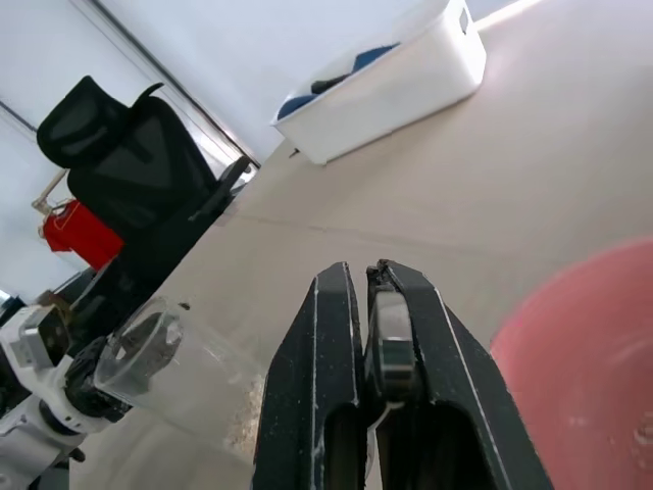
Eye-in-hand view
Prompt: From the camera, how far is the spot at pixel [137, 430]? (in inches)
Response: 16.6 inches

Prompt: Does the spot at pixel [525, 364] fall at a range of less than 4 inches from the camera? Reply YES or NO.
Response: NO

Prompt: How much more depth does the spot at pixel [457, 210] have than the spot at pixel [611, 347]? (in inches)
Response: 6.2 inches

